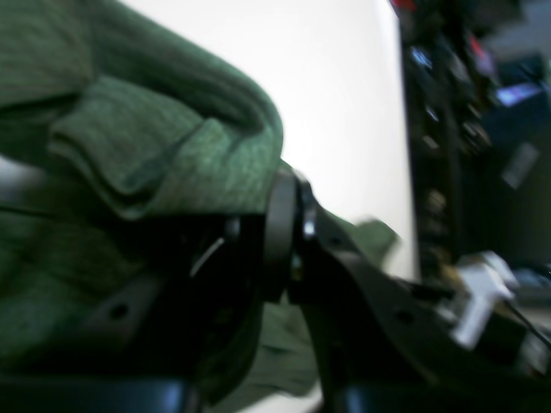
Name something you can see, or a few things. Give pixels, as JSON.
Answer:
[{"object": "table", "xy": [330, 86]}]

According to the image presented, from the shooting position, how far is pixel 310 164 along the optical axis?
1.265ft

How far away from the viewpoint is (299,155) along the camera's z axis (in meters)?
0.370

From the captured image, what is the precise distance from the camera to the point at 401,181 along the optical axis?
635 millimetres

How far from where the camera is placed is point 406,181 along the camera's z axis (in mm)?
654
